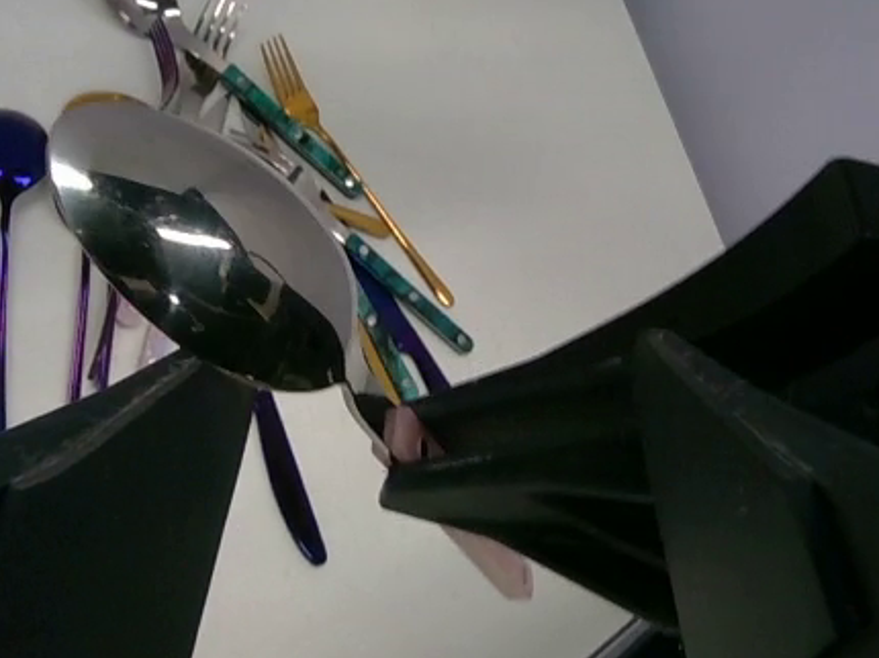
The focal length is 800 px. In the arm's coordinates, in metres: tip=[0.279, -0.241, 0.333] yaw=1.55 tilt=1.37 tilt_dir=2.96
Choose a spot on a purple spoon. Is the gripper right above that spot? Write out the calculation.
Purple spoon: pixel (3, 139)
Spot straight below the gripper: (354, 383)
Error right in the image ≈ -0.065 m
Error up in the image ≈ 0.172 m
Image right, in the arm's axes = (cos(yaw), sin(yaw)) = (cos(1.55), sin(1.55)) = (0.021, 1.000)
Image up, in the arm's axes = (-sin(yaw), cos(yaw)) = (-1.000, 0.021)
Move = error right × image right + error up × image up = -0.065 × (0.021, 1.000) + 0.172 × (-1.000, 0.021) = (-0.173, -0.061) m
Target = tip + move = (0.279, -0.241) + (-0.173, -0.061) = (0.106, -0.302) m
Distance to move = √((-0.173)² + (-0.061)²) = 0.183 m
Lined up (within 0.02 m)? 0.183 ≥ 0.02, so no
